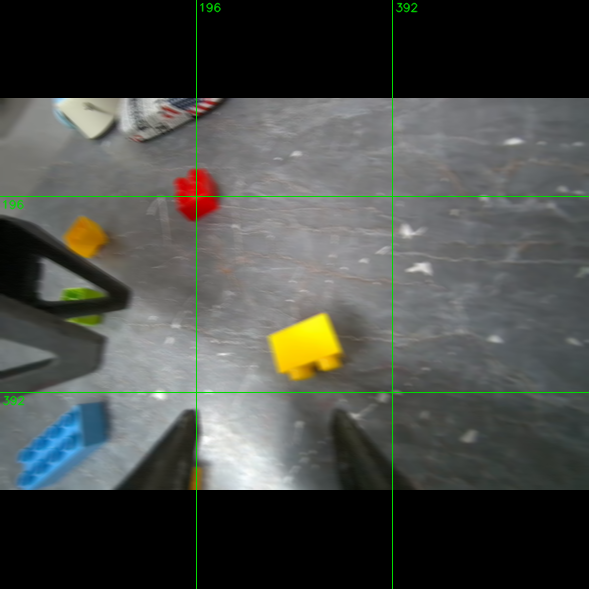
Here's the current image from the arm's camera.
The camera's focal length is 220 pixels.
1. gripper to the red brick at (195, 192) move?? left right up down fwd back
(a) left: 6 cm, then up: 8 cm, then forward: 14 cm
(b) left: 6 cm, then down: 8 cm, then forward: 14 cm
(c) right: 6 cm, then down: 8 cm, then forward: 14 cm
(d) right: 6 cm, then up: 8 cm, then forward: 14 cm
a
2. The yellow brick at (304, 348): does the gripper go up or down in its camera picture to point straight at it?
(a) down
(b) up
b
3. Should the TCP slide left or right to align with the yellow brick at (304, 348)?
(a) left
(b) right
b
